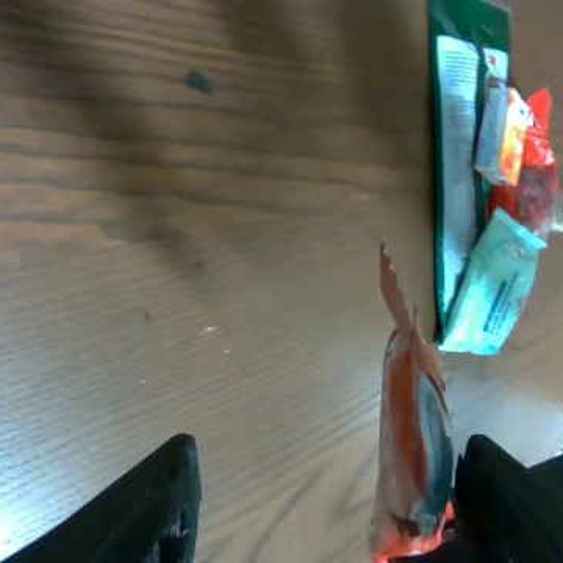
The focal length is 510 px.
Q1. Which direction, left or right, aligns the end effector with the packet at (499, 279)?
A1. Right

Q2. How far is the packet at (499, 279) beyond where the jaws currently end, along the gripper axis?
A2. 33.5 cm

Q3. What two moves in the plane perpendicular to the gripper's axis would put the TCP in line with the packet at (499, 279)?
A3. Right: 15.5 cm, down: 12.4 cm

